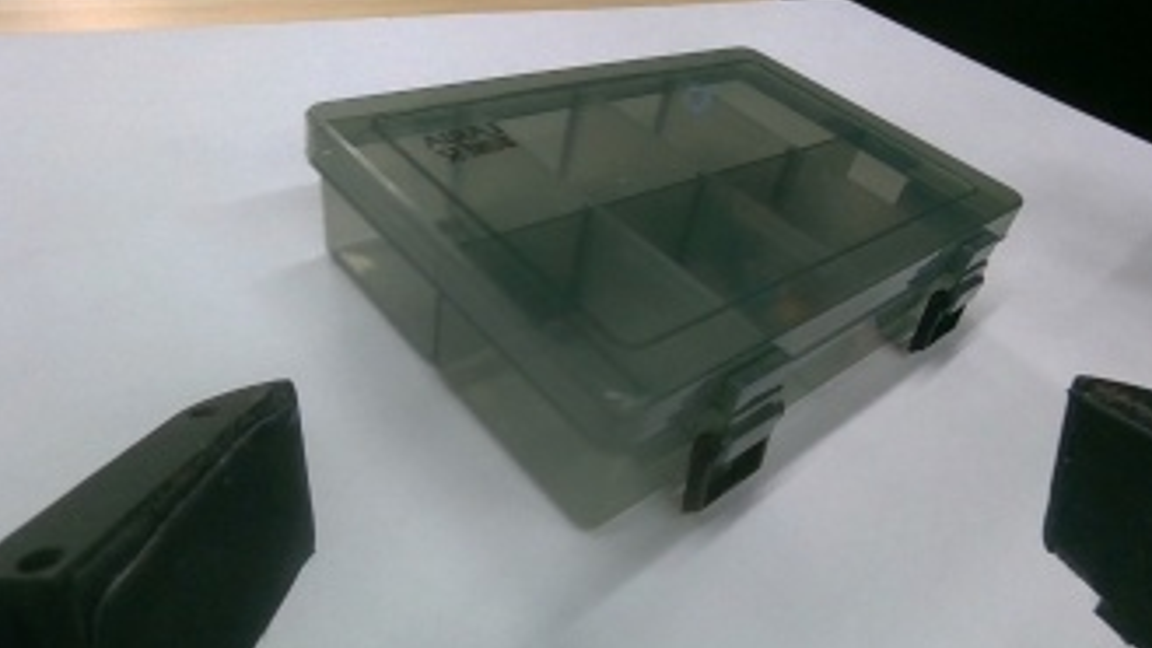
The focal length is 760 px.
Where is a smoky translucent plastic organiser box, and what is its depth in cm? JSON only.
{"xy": [646, 236], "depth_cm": 21.0}
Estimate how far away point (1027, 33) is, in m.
0.912
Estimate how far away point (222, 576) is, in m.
0.071
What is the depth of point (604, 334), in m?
0.163
